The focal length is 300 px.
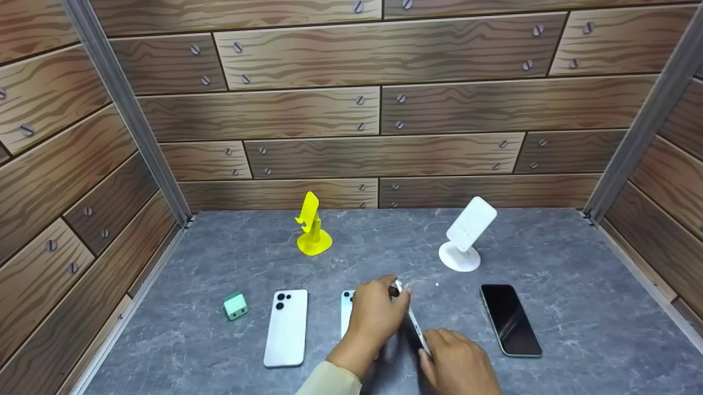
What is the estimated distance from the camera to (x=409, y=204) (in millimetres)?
864

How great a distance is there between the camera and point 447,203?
85.6 centimetres

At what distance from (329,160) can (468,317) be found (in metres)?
0.481

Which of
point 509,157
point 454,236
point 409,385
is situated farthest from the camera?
point 509,157

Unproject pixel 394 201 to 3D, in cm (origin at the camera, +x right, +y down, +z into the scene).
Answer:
(15.8, 3.0, 86.7)

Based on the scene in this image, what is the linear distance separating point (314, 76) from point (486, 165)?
0.493 meters

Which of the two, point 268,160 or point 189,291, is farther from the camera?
point 268,160

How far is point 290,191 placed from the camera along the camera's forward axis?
0.869 metres

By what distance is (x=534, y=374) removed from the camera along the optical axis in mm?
515

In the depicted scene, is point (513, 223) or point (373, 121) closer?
point (373, 121)

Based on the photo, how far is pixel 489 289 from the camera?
2.090 feet

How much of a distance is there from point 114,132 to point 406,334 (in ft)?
2.567

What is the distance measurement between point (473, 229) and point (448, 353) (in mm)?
307

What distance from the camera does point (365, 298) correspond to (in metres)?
0.492

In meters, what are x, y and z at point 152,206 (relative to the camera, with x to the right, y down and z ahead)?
(-0.510, 0.041, 0.812)

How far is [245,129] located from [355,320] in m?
0.524

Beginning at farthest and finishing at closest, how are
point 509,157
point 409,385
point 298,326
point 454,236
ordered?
point 509,157 > point 454,236 > point 298,326 > point 409,385

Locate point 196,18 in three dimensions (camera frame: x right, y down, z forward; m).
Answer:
(-0.289, -0.349, 0.601)

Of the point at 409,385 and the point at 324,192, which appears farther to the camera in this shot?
the point at 324,192

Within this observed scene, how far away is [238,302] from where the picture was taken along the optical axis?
0.635 metres

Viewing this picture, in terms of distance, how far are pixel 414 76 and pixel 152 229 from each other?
77.8 cm

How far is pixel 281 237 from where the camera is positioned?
814 mm

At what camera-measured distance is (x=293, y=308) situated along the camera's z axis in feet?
2.074
